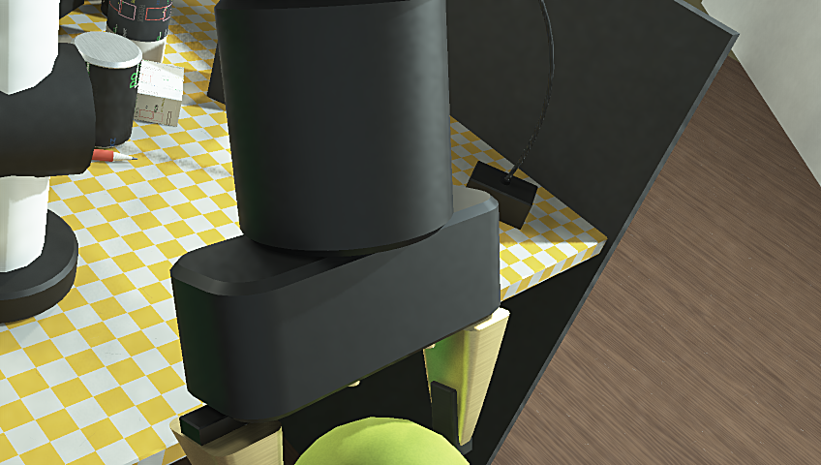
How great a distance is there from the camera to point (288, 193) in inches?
9.51

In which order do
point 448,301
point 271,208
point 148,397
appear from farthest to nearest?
1. point 148,397
2. point 448,301
3. point 271,208

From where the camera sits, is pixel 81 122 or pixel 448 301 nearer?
pixel 448 301

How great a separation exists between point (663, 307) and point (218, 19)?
2.577 metres

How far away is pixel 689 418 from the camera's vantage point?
228.9 cm

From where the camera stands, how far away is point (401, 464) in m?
0.285

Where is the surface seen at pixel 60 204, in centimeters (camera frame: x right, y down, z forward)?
(-35.4, -2.8, 87.5)

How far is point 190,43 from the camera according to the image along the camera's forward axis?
48.15 inches

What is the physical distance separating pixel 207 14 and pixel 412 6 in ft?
3.784

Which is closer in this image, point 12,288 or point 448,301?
point 448,301

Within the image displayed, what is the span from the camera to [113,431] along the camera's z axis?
0.686 meters

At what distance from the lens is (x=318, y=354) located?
0.815 feet

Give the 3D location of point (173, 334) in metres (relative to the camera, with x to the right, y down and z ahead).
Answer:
(-0.215, 0.093, 0.785)

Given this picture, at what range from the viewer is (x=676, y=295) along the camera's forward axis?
8.984 feet

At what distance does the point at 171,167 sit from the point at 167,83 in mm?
125

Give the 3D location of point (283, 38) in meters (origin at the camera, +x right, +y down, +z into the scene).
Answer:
(-0.033, -0.051, 0.227)

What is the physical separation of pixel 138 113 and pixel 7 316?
36.8cm

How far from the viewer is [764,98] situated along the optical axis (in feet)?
14.696

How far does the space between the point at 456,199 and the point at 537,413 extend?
6.249 ft

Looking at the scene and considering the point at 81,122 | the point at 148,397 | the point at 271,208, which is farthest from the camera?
the point at 148,397

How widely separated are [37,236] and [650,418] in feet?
6.007

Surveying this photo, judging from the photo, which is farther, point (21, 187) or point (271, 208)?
point (21, 187)

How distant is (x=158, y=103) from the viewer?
3.359 ft
